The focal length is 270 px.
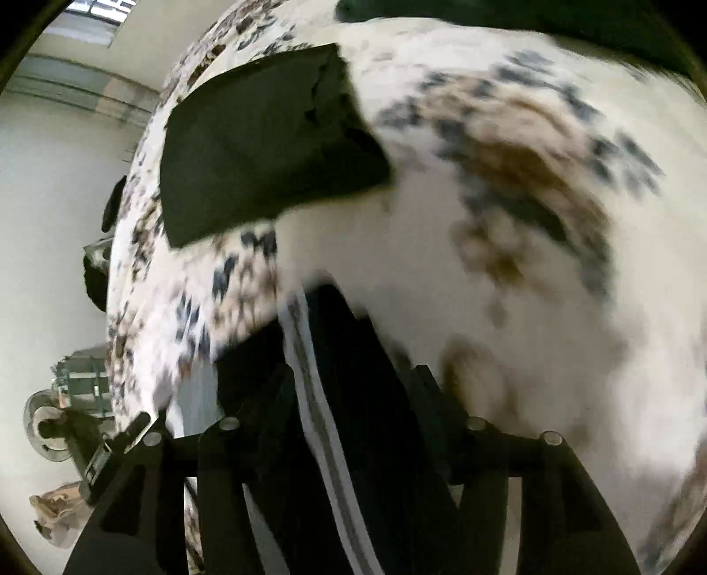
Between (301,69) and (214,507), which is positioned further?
(301,69)

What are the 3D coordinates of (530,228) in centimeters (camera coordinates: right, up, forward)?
(12.1, 4.8, 14.9)

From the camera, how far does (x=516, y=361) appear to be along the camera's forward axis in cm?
14.8

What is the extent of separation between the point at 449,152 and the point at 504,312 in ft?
0.41

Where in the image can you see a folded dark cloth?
[265,146]

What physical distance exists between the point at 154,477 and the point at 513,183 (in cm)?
23.7

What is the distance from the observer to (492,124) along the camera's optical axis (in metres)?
0.16

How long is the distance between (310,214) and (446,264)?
12.6cm

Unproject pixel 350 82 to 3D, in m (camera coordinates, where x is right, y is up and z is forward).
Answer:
(-0.001, 0.236, 0.228)

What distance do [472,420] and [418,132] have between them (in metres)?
0.21

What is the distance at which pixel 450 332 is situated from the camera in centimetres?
17.1

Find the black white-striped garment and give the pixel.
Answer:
(336, 398)

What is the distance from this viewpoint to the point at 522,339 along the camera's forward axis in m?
0.15

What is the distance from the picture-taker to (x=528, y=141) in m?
0.15

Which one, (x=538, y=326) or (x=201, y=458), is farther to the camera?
(x=538, y=326)

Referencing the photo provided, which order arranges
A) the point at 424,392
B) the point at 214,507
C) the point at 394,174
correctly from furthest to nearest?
the point at 394,174 > the point at 424,392 > the point at 214,507

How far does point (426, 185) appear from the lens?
18.6 centimetres

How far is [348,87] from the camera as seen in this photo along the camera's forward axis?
0.23 m

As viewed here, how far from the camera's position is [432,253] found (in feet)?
0.59
